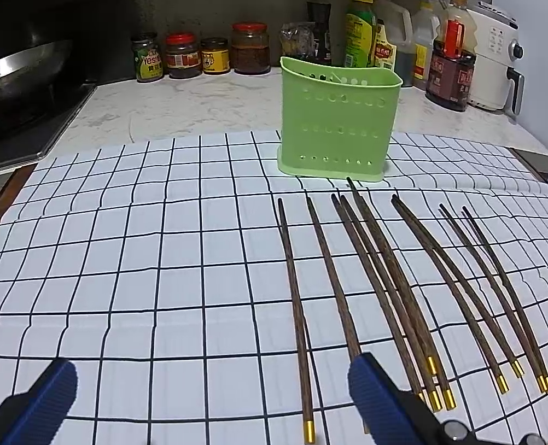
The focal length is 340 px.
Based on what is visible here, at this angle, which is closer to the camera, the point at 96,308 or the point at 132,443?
the point at 132,443

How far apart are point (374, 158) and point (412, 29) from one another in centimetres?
62.3

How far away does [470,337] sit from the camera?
0.255 meters

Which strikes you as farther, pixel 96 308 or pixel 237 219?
pixel 237 219

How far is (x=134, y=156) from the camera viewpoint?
454 mm

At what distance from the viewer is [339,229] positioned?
0.349 metres

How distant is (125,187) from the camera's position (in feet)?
1.253

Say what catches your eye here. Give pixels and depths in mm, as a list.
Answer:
- white grid-patterned cloth (130, 292): 268 mm
- green perforated utensil holder (338, 123): 380 mm
- wok (5, 68): 602 mm

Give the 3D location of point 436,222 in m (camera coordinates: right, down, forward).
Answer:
(0.199, -0.006, 0.378)

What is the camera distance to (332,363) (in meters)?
0.234

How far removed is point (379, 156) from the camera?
0.408 metres

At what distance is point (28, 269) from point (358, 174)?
0.401 meters

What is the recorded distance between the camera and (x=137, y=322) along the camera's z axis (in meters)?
0.245

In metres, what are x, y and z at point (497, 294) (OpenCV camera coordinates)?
(0.241, 0.064, 0.293)

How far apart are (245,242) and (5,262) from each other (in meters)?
0.268

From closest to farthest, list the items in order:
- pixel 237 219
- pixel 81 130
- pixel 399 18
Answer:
pixel 237 219
pixel 81 130
pixel 399 18

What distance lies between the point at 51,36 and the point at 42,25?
4.3 centimetres

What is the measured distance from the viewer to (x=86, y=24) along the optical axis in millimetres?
649
